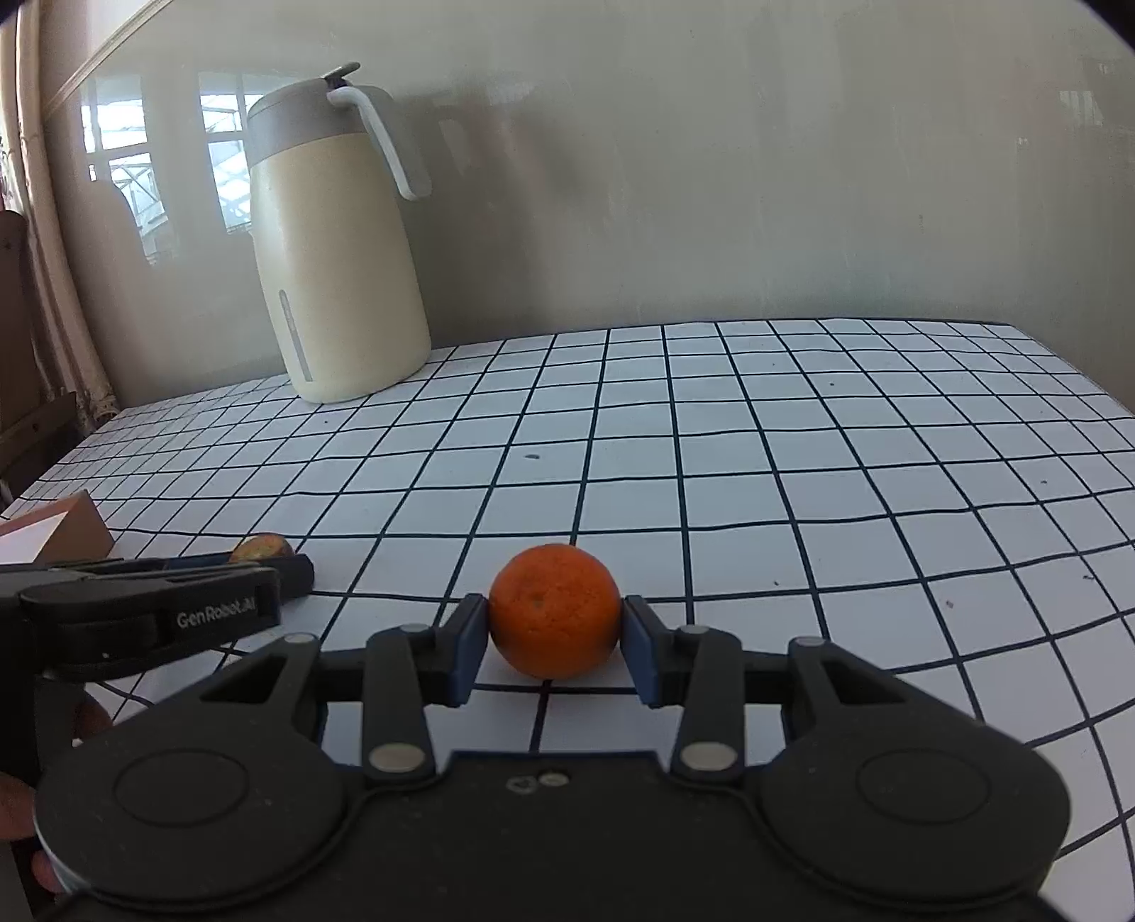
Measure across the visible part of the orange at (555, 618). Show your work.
Real span ≈ 3.7 cm
Edge pixels: (555, 544), (555, 679)
Apparent span = 679 - 544 = 135 px
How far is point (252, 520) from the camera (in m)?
0.28
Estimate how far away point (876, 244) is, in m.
0.39
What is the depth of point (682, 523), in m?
0.22
